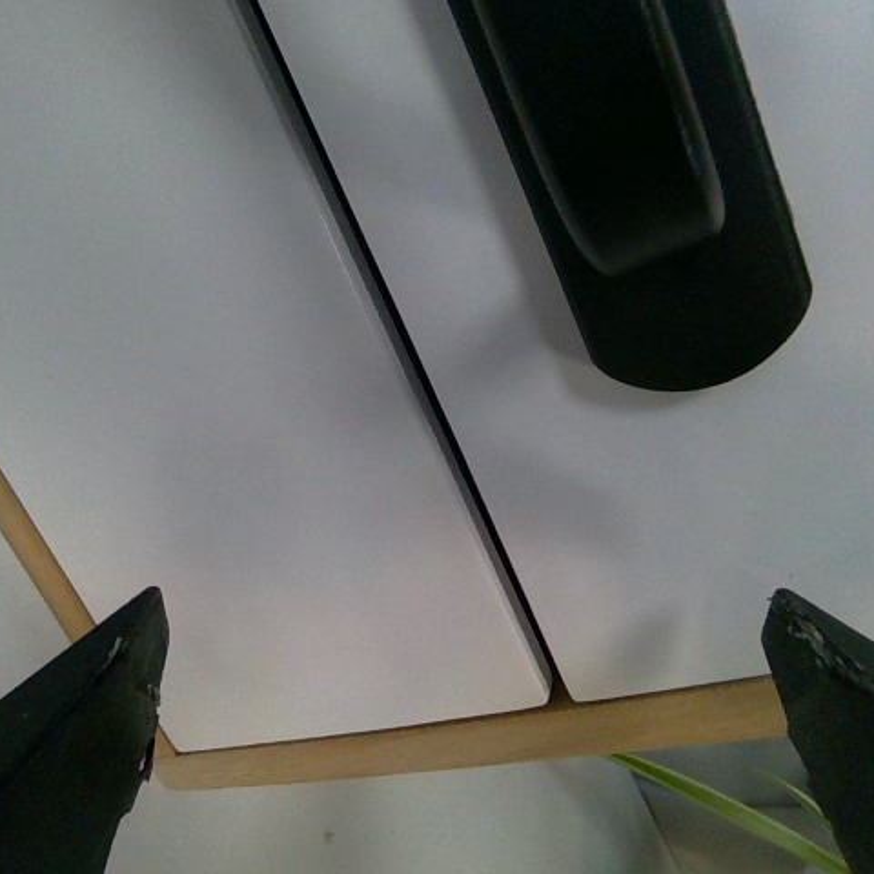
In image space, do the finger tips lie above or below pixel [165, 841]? In the 2D image, the finger tips are above pixel [165, 841].
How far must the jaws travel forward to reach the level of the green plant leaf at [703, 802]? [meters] The fingertips would draw level with the green plant leaf at [703, 802] after a forward move of 0.123 meters.
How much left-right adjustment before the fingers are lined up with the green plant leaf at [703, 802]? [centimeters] The lateral move that lines the hand up with the green plant leaf at [703, 802] is 13.0 centimeters right.
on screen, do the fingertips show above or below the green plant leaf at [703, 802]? The fingertips appear above the green plant leaf at [703, 802] in the photo.
